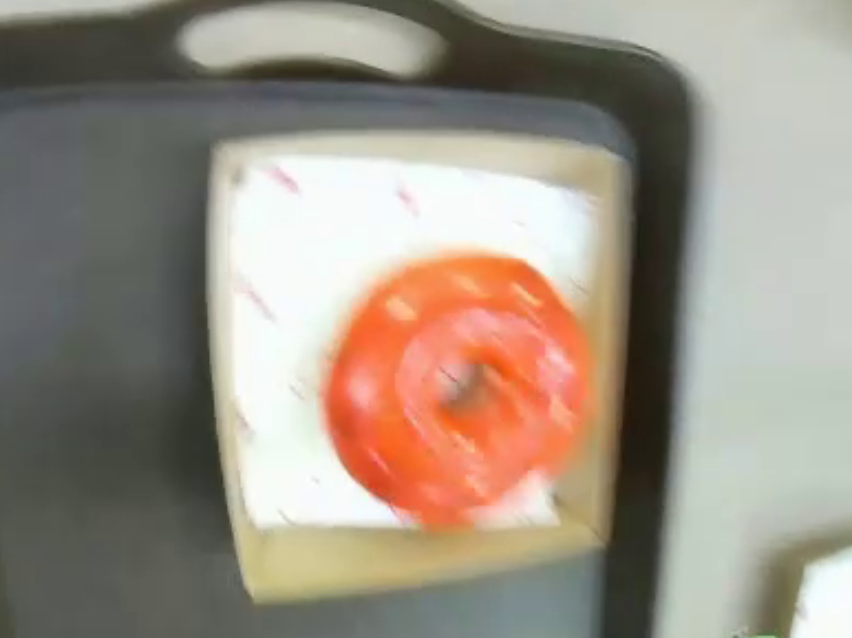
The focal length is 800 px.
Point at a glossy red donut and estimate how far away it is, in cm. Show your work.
Position in the image: (440, 449)
Endpoints: (337, 448), (575, 318)
Size in the image = √((575 − 337)² + (448 − 318)²) = 271 px
True size ≈ 9.0 cm
Distance from the camera = focal length × true size / size in the image = 800 × 9.0 / 271 = 26.6 cm
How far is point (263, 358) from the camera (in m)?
0.26
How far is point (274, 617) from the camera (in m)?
0.29
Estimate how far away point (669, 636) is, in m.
0.38
